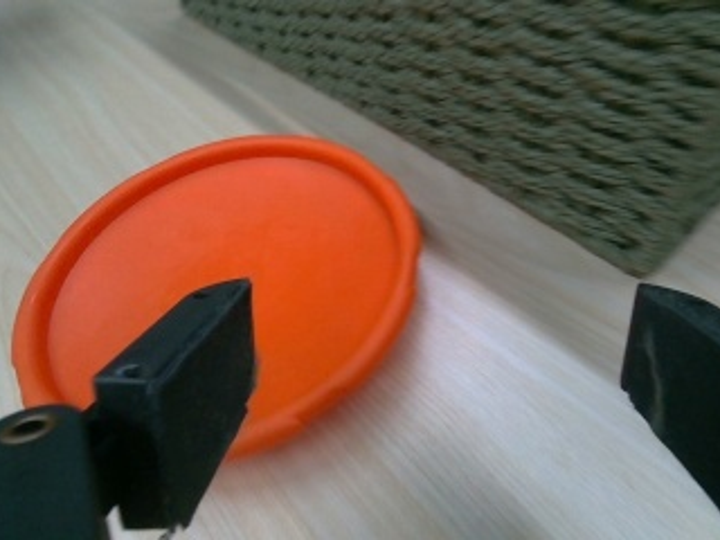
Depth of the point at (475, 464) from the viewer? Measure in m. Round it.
0.15 m
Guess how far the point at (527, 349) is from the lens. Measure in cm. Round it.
17 cm
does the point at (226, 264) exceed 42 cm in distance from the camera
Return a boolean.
false
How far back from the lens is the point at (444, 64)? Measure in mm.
195 mm
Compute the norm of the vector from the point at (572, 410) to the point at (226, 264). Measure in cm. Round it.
14 cm
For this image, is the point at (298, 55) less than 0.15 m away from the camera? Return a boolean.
false
